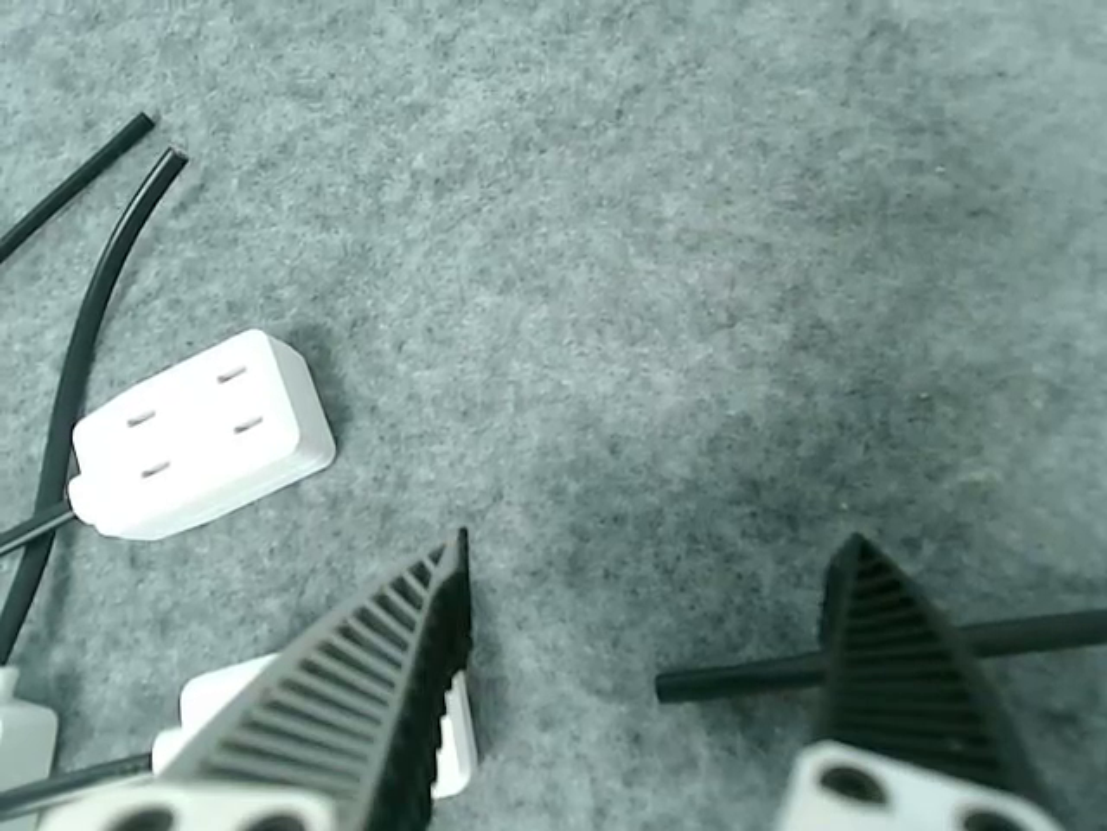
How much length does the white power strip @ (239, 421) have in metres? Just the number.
0.057
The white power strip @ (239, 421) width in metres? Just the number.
0.033
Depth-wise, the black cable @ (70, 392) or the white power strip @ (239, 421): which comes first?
white power strip
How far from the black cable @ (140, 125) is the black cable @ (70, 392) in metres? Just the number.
0.074
